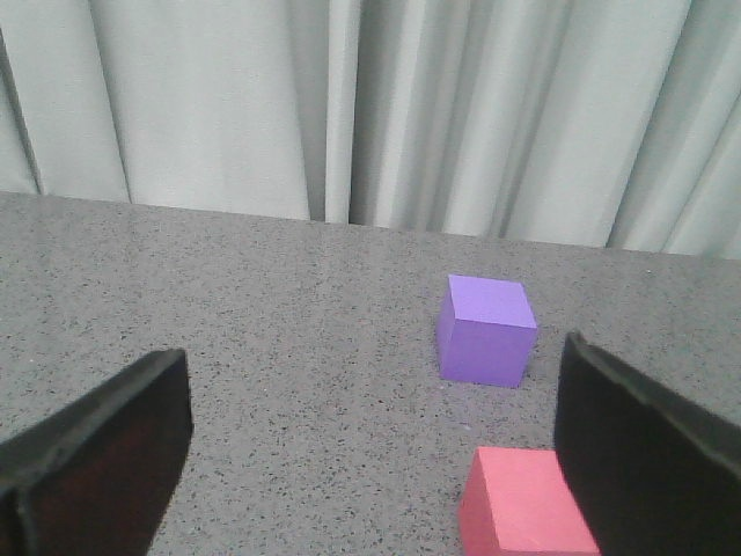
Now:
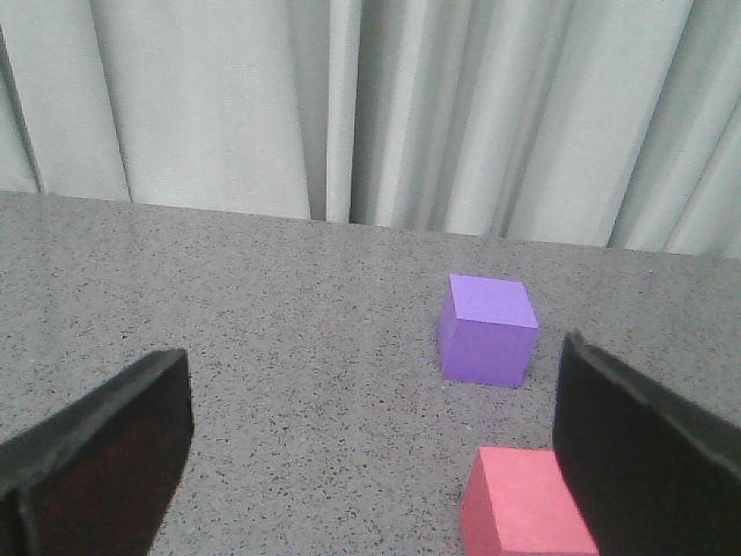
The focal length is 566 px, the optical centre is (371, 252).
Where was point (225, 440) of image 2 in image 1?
[224, 440]
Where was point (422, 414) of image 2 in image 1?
[420, 414]
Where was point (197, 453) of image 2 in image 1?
[196, 453]
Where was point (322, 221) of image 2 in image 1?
[321, 222]
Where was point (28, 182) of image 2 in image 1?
[27, 183]
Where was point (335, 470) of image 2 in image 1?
[334, 470]
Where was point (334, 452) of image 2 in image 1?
[332, 452]
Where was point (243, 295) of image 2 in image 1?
[243, 296]
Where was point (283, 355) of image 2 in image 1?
[282, 355]
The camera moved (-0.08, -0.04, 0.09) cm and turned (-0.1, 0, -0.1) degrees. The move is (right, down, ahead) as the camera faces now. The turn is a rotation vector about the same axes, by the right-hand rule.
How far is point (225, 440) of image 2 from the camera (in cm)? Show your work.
In image 1: (224, 440)
Lens distortion: small
Corrected for the turn = (224, 440) rotated by (0.1, 0, 0.1) degrees = (224, 439)
Shift in x = 224 - 225 = -1 px, too small to triangulate
Depth by eye ~ 37.1 cm
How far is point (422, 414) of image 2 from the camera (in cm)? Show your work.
In image 1: (420, 414)
Lens distortion: small
Corrected for the turn = (420, 414) rotated by (0.1, 0, 0.1) degrees = (420, 413)
Shift in x = 420 - 422 = -2 px, too small to triangulate
Depth by eye ~ 40.9 cm
